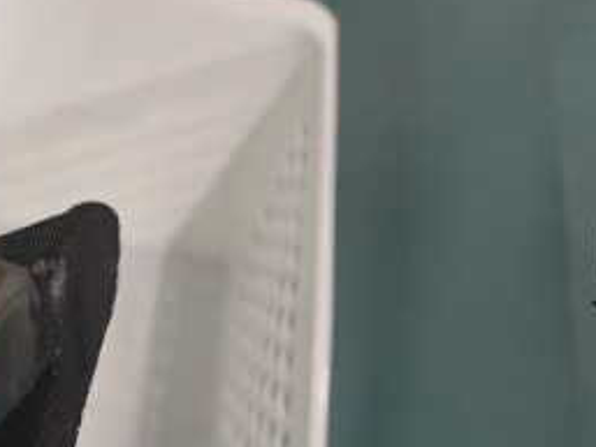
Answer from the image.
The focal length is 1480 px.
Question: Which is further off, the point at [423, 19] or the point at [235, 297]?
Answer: The point at [423, 19].

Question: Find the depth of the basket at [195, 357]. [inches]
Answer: 22.8 in.

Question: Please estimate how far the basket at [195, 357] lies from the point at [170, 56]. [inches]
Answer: 4.6 in.

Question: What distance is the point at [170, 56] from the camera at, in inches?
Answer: 22.1 in.

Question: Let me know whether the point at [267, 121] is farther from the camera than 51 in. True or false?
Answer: False.

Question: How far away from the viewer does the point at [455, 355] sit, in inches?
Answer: 24.0 in.

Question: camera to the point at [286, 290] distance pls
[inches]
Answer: 19.7 in.

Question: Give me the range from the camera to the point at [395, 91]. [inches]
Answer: 28.3 in.

